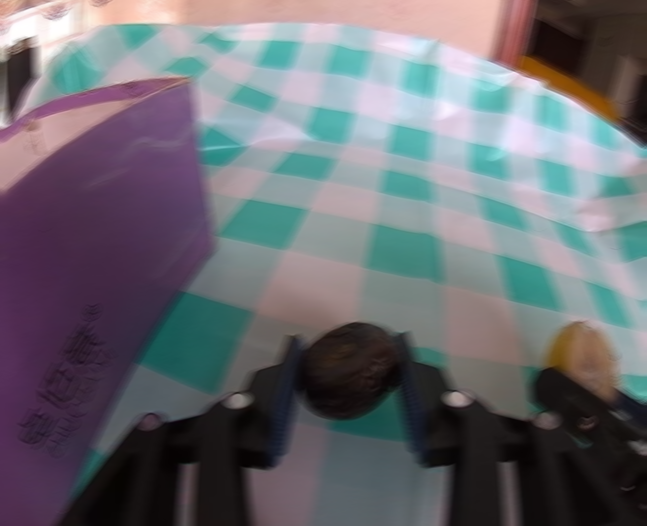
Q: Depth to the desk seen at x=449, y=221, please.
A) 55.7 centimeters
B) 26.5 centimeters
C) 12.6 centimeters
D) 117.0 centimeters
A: B
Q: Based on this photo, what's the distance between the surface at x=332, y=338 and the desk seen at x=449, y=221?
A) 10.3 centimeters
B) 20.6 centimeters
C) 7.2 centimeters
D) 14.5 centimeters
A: B
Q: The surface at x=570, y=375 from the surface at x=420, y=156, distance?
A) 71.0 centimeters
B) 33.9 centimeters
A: B
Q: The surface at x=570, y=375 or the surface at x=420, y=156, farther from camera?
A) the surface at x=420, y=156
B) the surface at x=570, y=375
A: A
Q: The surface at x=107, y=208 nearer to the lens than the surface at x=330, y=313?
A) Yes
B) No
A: A
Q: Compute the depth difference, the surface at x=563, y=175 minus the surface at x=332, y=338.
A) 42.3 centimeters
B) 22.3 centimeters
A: B
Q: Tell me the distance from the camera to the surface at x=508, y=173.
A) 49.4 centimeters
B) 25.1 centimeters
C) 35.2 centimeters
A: C
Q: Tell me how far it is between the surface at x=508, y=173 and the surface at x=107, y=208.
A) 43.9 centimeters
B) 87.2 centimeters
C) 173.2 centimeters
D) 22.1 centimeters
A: A
